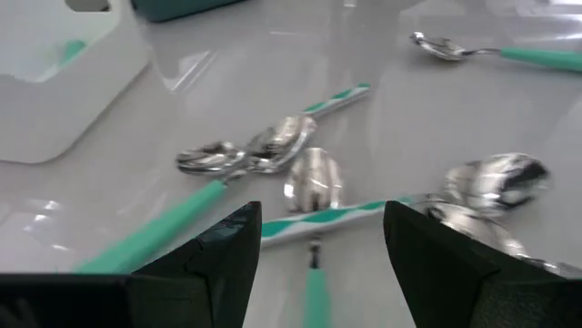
Q: how far to strafe and how far to raise or lower to aim at the mint-green handle at [124, 256]
A: left: 0.114 meters and down: 0.057 meters
Q: The mint-green handle at [124, 256]: how far in front of the fingers, along the direction the hand points?
A: 0.052 meters
Q: State whether the silver spoon at [439, 46] appears left or right of the gripper.
A: right
Q: How far forward along the gripper's axis does the silver spoon at [439, 46] sit relative to the gripper's fingertips?
A: 0.215 meters
Q: To aim the TCP right at the silver spoon at [439, 46], is that up or down in the image?
A: up
